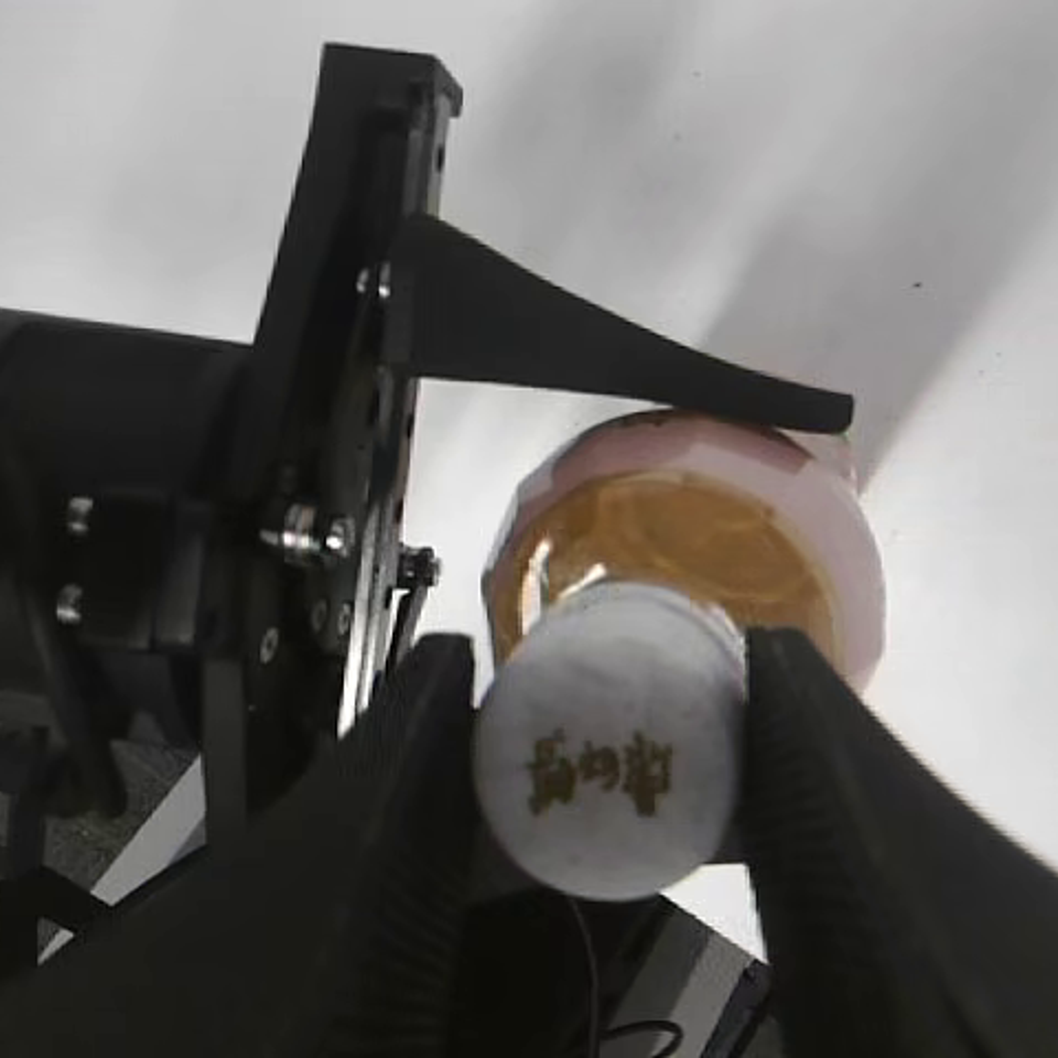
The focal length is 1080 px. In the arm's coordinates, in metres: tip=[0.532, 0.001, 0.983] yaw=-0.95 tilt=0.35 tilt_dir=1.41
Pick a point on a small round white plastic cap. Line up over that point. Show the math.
Small round white plastic cap: pixel (607, 768)
Where the gripper would land: (614, 715)
Offset right in the picture ≈ 0.002 m
Offset up in the picture ≈ -0.001 m
Picture right, in the arm's axes = (cos(yaw), sin(yaw)) = (cos(-0.95), sin(-0.95)) = (0.582, -0.813)
Picture up, in the arm's axes = (-sin(yaw), cos(yaw)) = (0.813, 0.582)
Move = offset right · picture right + offset up · picture up = 0.002 · (0.582, -0.813) + (-0.001) · (0.813, 0.582) = (0.000, -0.002) m
Target = tip + move = (0.532, 0.001) + (0.000, -0.002) = (0.532, -0.001) m
Distance to move = √(0.000² + (-0.002)²) = 0.002 m
Lined up to begin with (within 0.02 m)? 0.002 < 0.02, so yes
